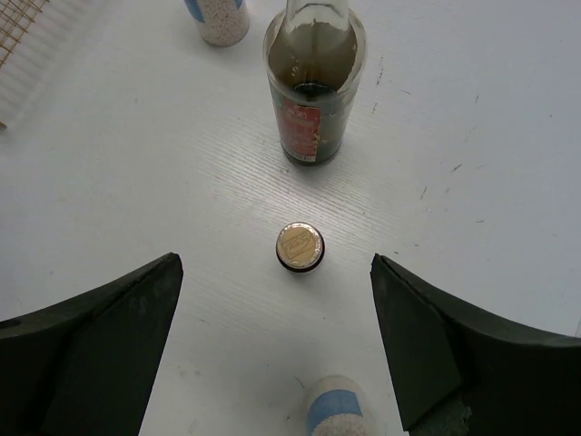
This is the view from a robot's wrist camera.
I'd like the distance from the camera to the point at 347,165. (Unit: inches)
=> 15 in
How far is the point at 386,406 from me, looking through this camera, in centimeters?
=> 35 cm
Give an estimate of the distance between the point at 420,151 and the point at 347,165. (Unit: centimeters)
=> 8 cm
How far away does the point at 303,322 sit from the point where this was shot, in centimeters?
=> 36 cm
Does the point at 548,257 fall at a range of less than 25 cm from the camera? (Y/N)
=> N
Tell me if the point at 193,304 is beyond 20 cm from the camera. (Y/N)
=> Y
